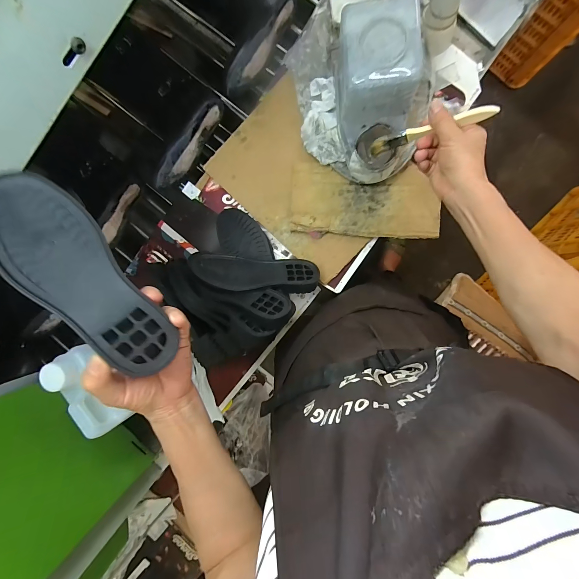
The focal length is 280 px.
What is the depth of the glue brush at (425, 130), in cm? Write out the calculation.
Edge pixels: (370, 149), (500, 108)
Physical size across the view ≈ 18.6 cm
Apparent size = √((500 - 370)² + (149 - 108)²) = 136 px
Distance = focal length × physical size / apparent size = 280 × 18.6 / 136 = 38.3 cm
